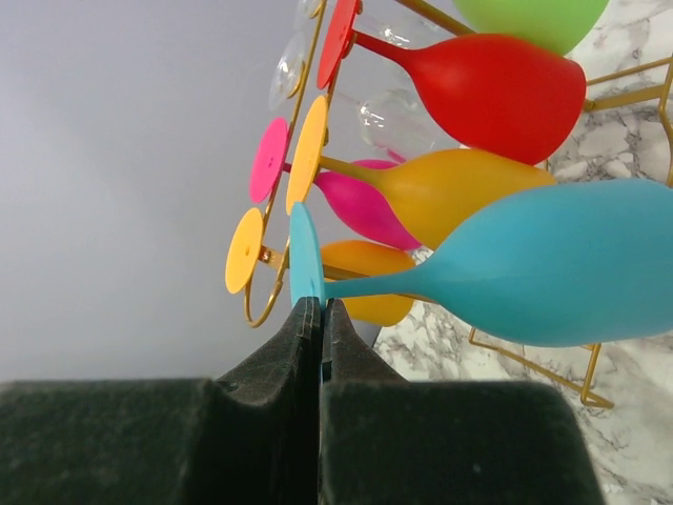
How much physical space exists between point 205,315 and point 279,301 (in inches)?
5.20

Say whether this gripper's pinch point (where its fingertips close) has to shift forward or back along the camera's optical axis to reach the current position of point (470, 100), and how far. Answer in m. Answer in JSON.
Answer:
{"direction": "forward", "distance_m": 0.123}

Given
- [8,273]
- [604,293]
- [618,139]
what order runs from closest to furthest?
[604,293]
[618,139]
[8,273]

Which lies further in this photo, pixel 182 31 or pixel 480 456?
pixel 182 31

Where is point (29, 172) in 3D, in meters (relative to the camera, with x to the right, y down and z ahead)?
(-0.443, -0.119, 0.581)

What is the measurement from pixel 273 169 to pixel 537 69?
0.667ft

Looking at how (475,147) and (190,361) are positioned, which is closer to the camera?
(475,147)

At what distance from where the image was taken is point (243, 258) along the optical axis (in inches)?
13.99

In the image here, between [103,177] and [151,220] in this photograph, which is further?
[151,220]

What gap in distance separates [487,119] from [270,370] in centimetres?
25.4

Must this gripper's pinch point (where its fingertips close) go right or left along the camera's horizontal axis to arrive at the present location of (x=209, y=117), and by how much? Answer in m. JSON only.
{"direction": "left", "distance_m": 0.192}

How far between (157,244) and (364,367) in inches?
25.91

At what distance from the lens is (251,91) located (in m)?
0.629

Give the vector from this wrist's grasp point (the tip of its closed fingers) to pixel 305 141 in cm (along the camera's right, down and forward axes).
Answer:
(-1.7, -9.5, 12.5)

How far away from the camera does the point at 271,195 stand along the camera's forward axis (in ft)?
1.136

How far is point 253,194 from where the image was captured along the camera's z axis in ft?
1.181

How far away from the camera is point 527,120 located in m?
0.276

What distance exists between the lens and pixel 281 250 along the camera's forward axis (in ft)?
2.391

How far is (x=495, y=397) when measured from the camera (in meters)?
0.032

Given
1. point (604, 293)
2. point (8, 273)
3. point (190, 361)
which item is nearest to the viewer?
point (604, 293)

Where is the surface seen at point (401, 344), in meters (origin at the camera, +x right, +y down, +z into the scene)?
(0.108, 0.156, 0.725)

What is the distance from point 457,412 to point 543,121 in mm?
296

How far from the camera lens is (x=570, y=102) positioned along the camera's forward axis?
0.277m

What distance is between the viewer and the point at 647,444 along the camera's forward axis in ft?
1.139

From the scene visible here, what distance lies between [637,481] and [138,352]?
0.714 metres

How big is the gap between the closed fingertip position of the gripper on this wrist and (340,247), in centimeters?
25.2

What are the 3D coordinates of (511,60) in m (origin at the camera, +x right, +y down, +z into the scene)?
(0.113, -0.128, 0.268)
